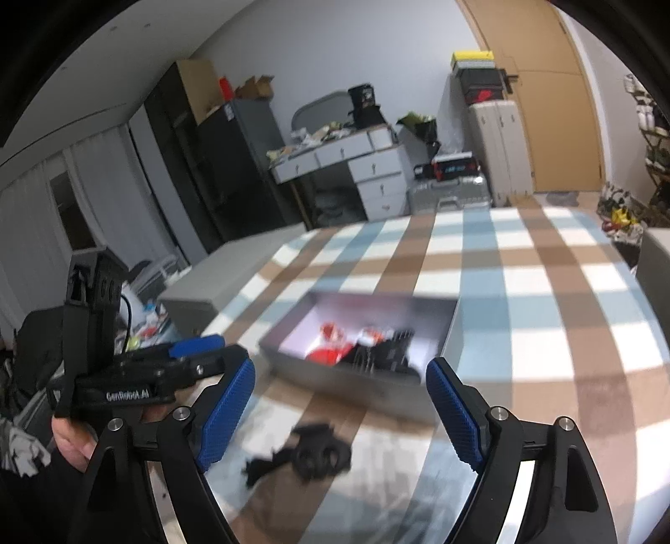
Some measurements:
the spot at pixel (354,89) depth	1.3 m
the spot at pixel (265,194) depth	1.9 m
the box @ (356,376) depth	0.2 m
